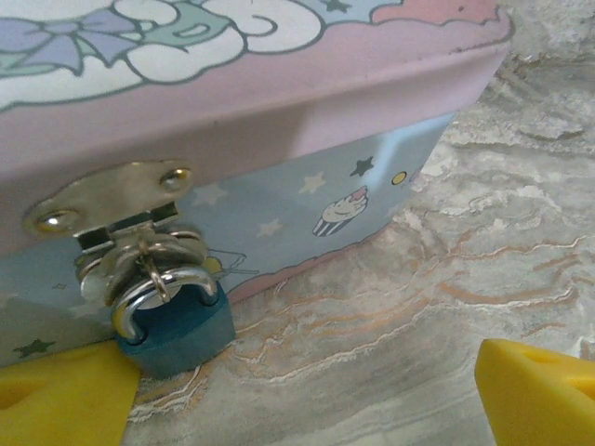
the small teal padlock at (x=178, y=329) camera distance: 0.08 metres
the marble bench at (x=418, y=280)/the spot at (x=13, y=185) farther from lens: The marble bench at (x=418, y=280)
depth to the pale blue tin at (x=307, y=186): 0.08 metres
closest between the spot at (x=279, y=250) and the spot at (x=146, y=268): The spot at (x=146, y=268)
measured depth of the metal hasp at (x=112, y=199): 0.05 metres
